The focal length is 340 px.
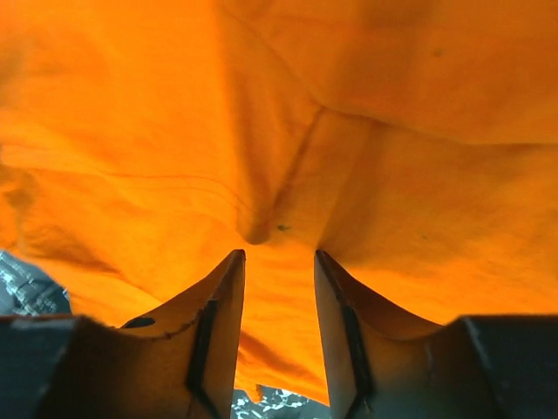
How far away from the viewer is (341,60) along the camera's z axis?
96 mm

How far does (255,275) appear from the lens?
170 millimetres

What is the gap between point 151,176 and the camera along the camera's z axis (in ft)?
0.487

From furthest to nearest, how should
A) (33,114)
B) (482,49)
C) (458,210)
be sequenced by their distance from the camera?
(33,114), (458,210), (482,49)

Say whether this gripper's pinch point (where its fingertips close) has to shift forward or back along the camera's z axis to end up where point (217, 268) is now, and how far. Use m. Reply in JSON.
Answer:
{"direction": "back", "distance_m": 0.028}

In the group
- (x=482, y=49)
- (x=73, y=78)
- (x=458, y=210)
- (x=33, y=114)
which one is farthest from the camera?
(x=33, y=114)

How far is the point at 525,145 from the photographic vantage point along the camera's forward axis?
94 mm

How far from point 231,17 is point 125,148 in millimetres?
76

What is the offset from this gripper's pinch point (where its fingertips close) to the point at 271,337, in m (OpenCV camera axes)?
(-0.005, 0.055, 0.056)

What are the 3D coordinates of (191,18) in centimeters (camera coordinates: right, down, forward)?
(-2.7, -5.7, 9.9)

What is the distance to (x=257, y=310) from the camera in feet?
0.629

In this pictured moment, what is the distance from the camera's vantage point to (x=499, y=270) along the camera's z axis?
113 mm

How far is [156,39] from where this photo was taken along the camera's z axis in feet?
0.354

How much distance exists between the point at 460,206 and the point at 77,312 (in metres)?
0.312

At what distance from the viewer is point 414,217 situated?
11.3 centimetres

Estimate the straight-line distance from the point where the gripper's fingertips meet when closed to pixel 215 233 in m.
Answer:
0.034

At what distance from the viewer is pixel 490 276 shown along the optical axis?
115 millimetres

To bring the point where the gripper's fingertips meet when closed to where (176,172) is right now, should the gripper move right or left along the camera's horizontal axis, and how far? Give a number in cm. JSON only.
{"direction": "left", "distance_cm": 4.2}

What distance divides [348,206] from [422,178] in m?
0.026

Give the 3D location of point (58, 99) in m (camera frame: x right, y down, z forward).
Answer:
(-0.095, -0.048, 0.143)

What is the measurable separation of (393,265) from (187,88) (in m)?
0.096

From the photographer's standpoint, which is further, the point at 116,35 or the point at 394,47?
the point at 116,35

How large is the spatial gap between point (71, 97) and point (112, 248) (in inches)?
3.96

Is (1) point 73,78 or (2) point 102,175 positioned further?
(2) point 102,175

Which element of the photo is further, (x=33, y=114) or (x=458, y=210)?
(x=33, y=114)

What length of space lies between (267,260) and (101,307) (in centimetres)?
18.3

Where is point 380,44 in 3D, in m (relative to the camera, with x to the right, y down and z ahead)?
(0.027, -0.046, 0.092)
